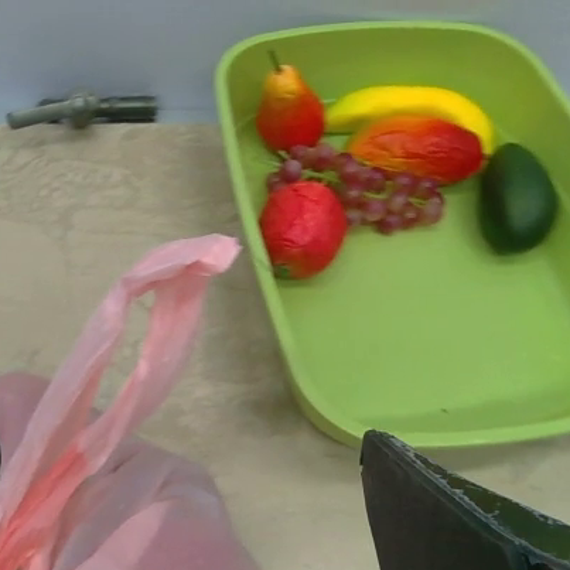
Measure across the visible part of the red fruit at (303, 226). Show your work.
Physical span ≈ 6.6 cm
Opposite edges: (289, 184), (318, 271)
Span in pixels = √((318 - 289)² + (271 - 184)²) = 92 px
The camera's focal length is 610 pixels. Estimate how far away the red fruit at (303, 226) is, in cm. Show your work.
Depth = focal length × physical span / span in pixels = 610 × 6.6 / 92 = 43.8 cm
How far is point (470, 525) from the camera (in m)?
0.090
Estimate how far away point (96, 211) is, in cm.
49.4
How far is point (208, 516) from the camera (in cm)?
27.7
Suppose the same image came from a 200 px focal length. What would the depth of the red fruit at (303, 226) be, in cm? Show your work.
Depth = focal length × physical span / span in pixels = 200 × 6.6 / 92 = 14.3 cm
